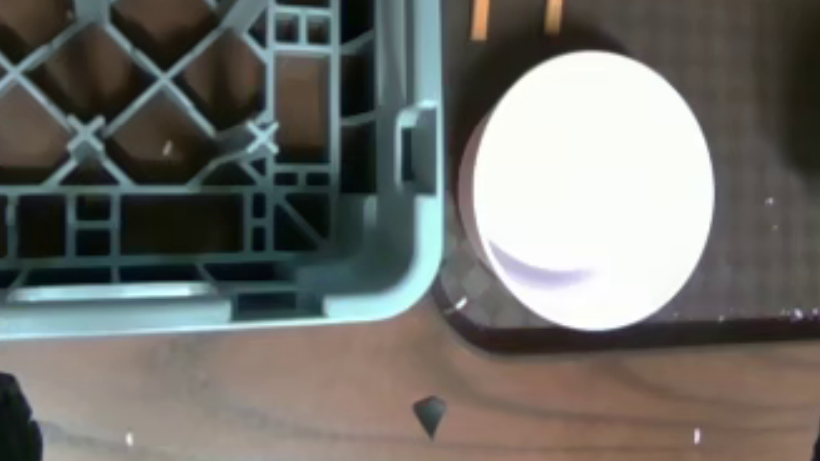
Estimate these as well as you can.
The lateral correction needed for the dark brown serving tray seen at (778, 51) is to the right.
